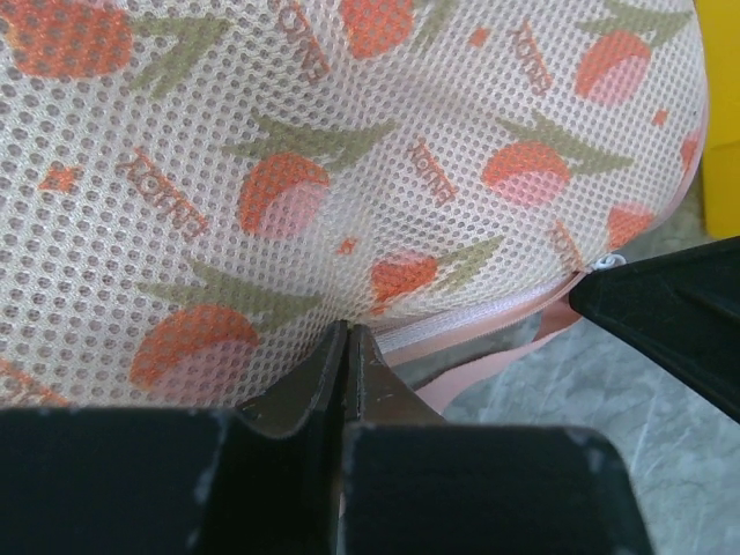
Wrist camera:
**Tell me how far into the scene the surface at (249, 305) sits, measured from the camera. Use cm. Roughly is fine. Reply in plain English.**
Maybe 12 centimetres.

**Compute the depth of the surface at (93, 140) in camera coordinates. Use cm. Roughly is fine. Reply in plain English.**
Roughly 9 centimetres from the viewpoint.

**What distance is the surface at (565, 298) from the camera at in cm? Roughly is fine. Reply in plain English.**
17 centimetres.

**Looking at this photo, what's the depth of the surface at (322, 56) in cm? Roughly is fine. Reply in plain English.**
It's 12 centimetres away.

**Work out how far the surface at (456, 286) is from the camera's viewpoint. Use cm. Roughly is fine. Reply in plain English.**
Its depth is about 14 centimetres.

**How far into the scene is the surface at (175, 198), counting from the camera in cm? Roughly is fine. Reply in plain English.**
10 centimetres or so.

**Now find how far the surface at (456, 286) is from the surface at (93, 140). Use cm. Roughly is fine. Reply in plain English.**
Around 10 centimetres, point to point.

